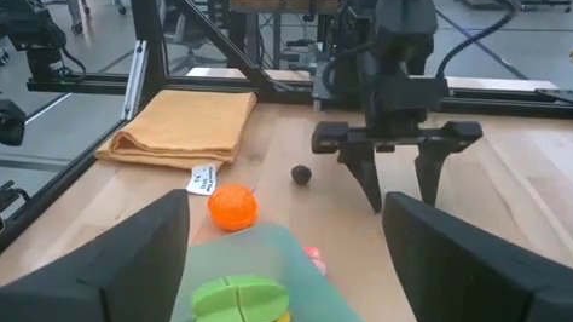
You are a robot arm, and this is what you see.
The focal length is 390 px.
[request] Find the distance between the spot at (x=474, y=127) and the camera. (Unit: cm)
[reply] 45.2
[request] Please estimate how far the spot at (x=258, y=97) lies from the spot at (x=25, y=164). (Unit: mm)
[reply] 1825
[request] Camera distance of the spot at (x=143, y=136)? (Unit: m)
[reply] 0.528
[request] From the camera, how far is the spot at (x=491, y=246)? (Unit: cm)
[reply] 7.8
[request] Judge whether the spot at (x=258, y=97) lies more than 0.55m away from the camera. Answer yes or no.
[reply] Yes.
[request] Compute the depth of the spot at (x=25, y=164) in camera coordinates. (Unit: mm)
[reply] 1942
